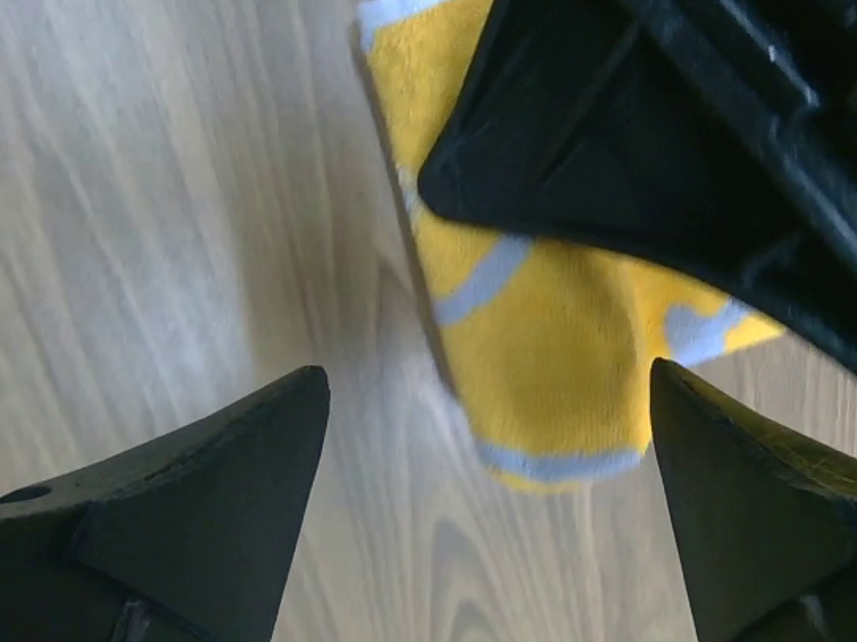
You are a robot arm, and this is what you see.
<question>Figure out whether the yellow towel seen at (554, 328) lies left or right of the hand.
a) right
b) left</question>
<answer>a</answer>
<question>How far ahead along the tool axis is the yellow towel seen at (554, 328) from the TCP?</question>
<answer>13 mm</answer>
